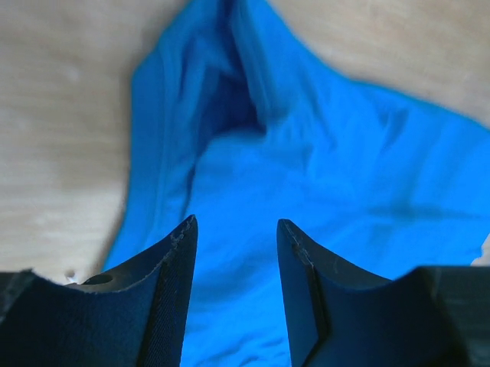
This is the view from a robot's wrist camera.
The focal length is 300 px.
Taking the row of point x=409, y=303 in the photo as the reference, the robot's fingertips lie above it.
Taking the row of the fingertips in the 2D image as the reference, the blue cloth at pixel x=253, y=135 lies above it.
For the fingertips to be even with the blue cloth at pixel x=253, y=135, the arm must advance 5 cm.
